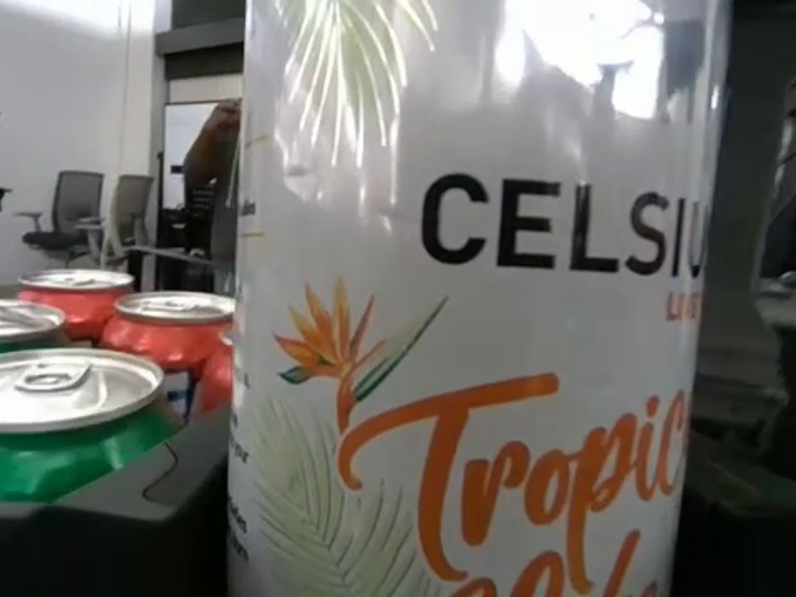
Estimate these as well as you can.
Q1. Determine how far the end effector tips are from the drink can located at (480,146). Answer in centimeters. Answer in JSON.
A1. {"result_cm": 6.7}

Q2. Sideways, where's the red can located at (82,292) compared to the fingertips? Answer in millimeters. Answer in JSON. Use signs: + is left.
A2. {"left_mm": 143}

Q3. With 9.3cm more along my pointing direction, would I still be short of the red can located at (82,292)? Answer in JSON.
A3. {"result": true}

